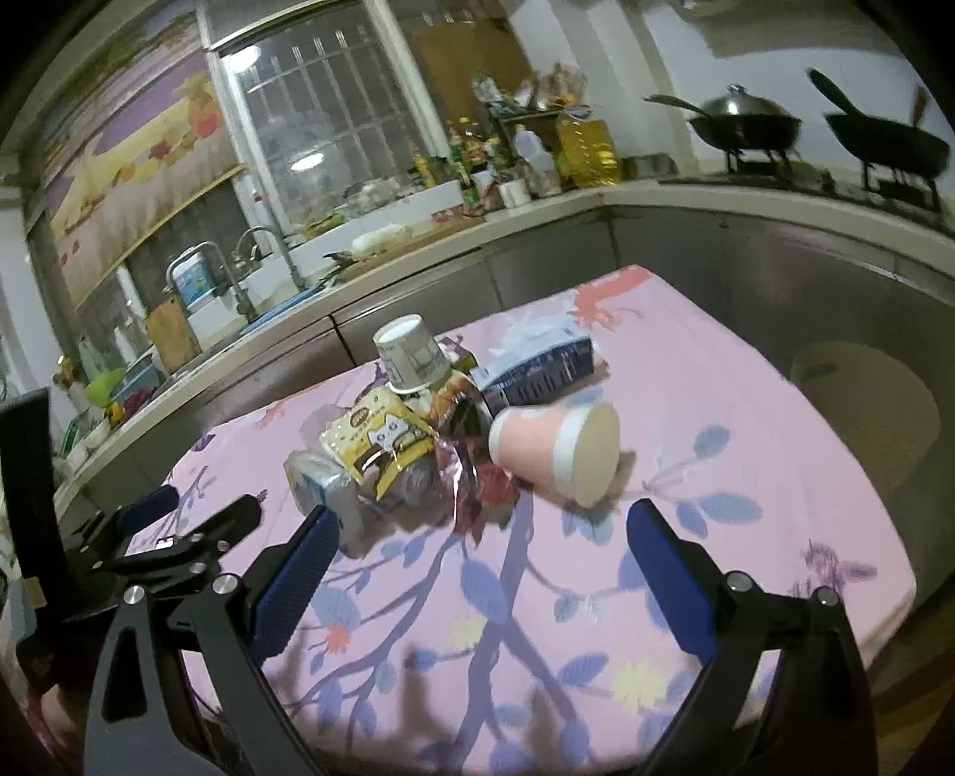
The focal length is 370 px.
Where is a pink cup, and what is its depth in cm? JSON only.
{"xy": [561, 448], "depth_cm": 22.8}
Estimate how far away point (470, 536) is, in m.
0.272
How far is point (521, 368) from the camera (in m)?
0.343
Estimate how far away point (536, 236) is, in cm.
83.2
